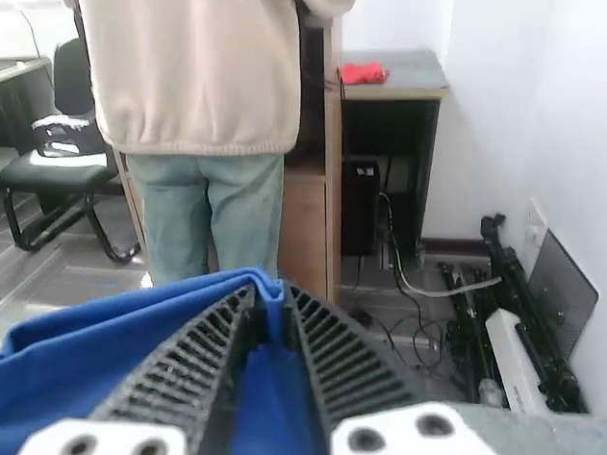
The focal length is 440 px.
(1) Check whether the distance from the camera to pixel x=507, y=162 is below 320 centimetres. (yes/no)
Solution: Yes.
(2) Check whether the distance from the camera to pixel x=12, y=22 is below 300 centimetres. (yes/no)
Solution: Yes.
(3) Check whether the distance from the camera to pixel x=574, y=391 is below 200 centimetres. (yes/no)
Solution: Yes.
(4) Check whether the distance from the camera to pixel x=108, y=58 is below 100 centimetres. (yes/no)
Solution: Yes.
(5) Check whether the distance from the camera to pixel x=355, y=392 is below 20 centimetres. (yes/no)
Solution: Yes.
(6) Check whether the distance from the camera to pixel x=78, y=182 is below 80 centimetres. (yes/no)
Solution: No.
